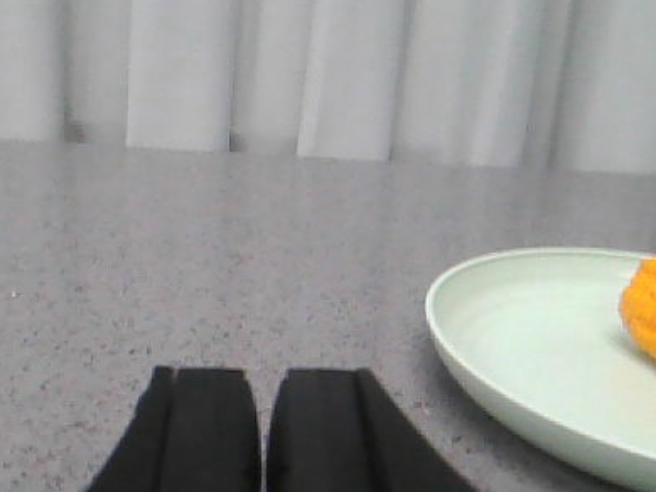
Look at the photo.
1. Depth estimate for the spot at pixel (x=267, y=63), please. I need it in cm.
70.5cm
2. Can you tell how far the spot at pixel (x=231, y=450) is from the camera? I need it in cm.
9.4cm
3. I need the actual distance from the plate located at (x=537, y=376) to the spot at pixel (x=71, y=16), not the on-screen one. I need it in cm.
51.1cm
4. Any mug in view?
No
